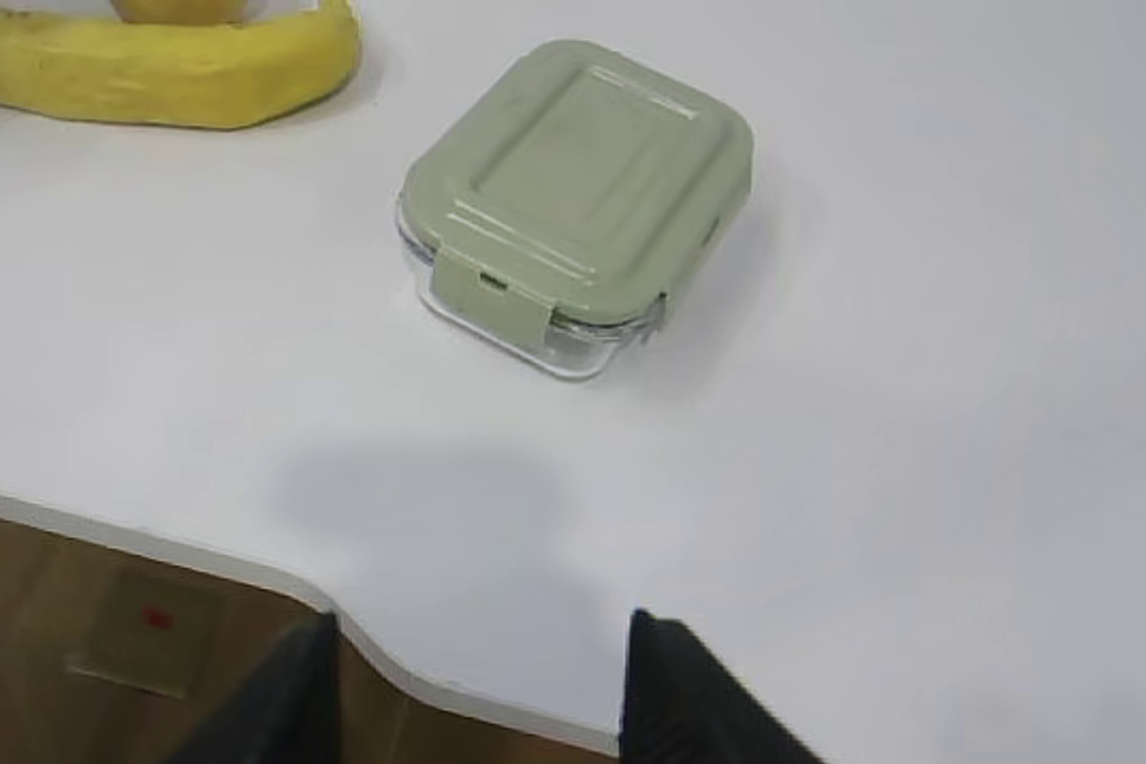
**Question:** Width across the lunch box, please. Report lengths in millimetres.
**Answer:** 108

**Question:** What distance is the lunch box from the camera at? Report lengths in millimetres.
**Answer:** 384

